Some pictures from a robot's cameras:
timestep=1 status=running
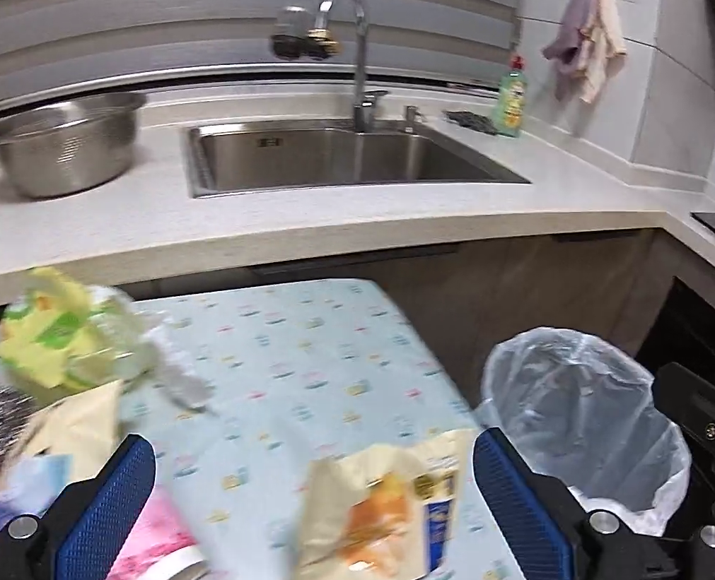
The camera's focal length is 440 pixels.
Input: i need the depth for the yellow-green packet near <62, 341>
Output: ~317 millimetres.
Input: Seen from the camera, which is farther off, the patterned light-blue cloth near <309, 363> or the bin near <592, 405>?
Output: The bin.
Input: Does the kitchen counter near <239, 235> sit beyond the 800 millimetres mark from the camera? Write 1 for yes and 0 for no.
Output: 0
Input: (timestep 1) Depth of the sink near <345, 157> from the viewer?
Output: ~956 millimetres.
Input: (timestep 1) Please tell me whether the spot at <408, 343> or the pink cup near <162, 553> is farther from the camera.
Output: The spot at <408, 343>.
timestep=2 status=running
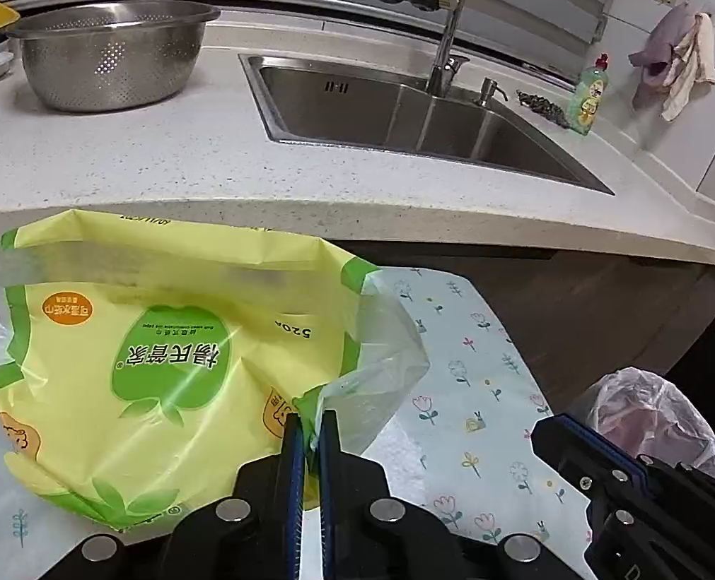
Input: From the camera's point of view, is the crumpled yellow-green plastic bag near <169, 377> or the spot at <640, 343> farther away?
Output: The spot at <640, 343>.
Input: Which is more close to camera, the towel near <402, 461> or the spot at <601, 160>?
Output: The towel near <402, 461>.
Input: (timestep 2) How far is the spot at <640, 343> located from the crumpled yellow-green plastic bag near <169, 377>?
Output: ~1096 millimetres.
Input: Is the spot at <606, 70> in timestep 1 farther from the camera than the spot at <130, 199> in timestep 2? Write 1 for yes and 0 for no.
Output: 1
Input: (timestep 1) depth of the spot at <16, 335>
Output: ~315 millimetres.
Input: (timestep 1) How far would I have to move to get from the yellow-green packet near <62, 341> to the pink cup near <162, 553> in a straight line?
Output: ~223 millimetres.
